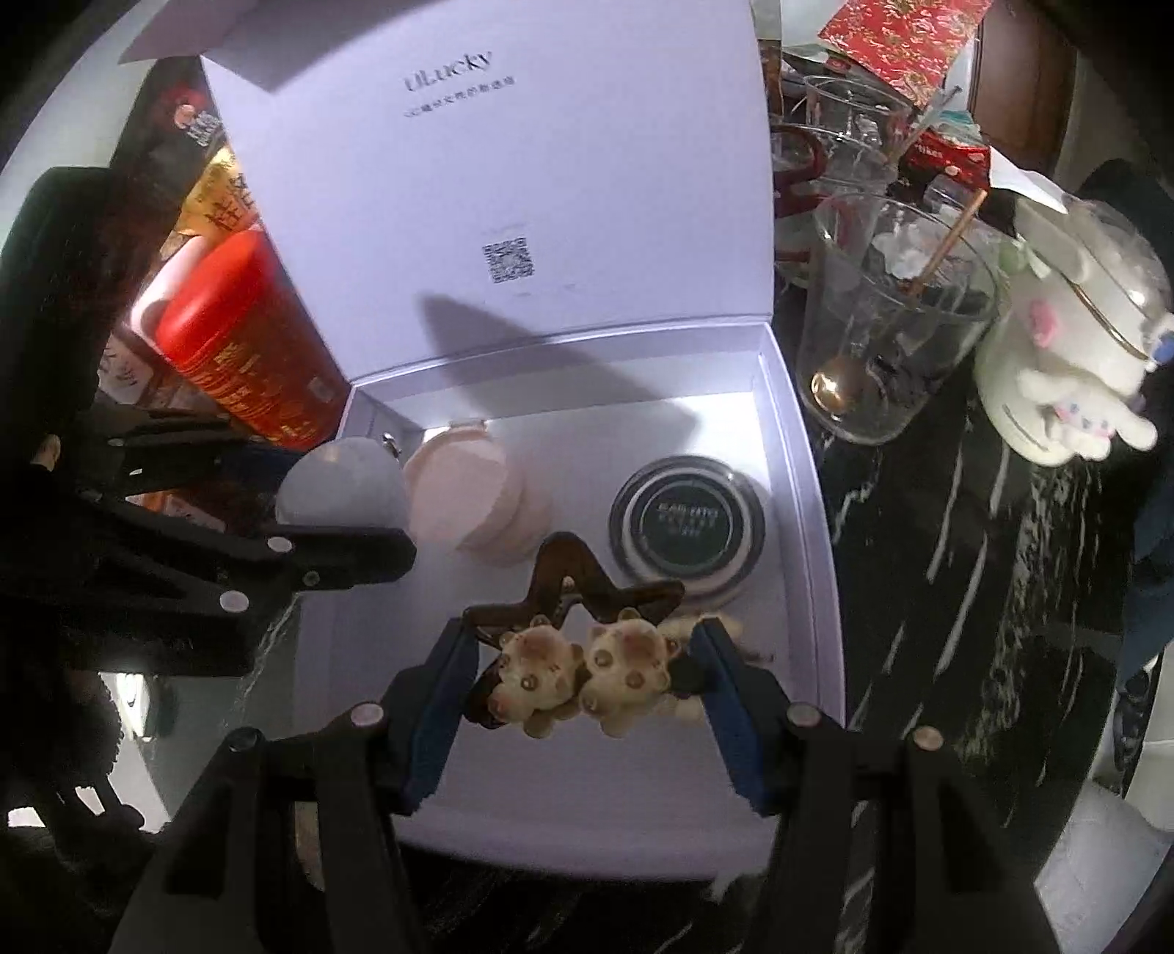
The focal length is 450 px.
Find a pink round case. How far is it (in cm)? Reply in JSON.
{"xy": [469, 500], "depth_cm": 18.4}
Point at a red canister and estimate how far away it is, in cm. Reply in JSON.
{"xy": [235, 352], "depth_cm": 18.5}
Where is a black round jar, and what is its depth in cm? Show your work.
Position in the image: (686, 521)
Edge pixels: (614, 498), (761, 552)
Apparent span = sqrt((761 - 614)**2 + (552 - 498)**2) = 157 px
True span ~ 6.2 cm
Distance = focal length * true span / apparent span = 450 * 6.2 / 157 = 17.8 cm
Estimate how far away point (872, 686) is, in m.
0.159
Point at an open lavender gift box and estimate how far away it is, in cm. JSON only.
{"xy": [799, 470], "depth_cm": 15.7}
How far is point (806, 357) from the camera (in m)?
0.192
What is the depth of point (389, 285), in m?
0.167
